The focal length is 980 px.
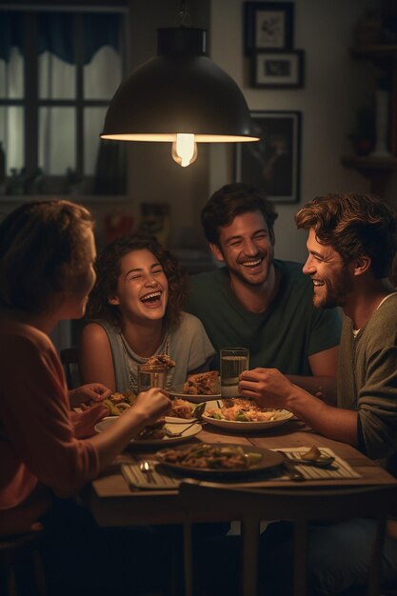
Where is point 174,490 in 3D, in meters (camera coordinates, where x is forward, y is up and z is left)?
(1.82, -0.36, 0.04)

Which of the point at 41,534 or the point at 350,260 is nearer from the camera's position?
the point at 41,534

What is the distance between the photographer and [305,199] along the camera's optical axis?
4.91 meters

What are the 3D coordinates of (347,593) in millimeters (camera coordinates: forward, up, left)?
(2014, -606, -305)

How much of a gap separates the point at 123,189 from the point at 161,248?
10.1 ft

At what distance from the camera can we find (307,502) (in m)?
1.68

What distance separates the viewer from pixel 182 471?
190cm

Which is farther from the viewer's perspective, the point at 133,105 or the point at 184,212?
the point at 184,212

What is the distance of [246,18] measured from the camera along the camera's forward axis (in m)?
4.70

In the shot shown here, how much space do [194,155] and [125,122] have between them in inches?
12.3

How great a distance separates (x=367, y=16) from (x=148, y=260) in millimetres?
2385

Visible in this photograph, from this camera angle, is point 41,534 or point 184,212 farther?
point 184,212

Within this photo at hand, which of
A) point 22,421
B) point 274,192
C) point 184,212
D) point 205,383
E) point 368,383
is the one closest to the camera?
point 22,421

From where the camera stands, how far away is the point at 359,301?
95.0 inches

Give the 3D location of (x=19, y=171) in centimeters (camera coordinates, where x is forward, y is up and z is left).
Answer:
(604, 78, 110)

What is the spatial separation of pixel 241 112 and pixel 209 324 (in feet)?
3.18

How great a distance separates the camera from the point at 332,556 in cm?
201

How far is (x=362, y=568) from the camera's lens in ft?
6.55

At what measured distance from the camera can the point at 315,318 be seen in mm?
3023

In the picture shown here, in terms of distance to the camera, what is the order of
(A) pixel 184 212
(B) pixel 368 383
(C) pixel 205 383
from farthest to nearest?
(A) pixel 184 212
(C) pixel 205 383
(B) pixel 368 383

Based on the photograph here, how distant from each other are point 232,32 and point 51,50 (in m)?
1.66

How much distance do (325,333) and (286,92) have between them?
83.6 inches

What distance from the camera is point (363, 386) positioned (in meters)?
2.33
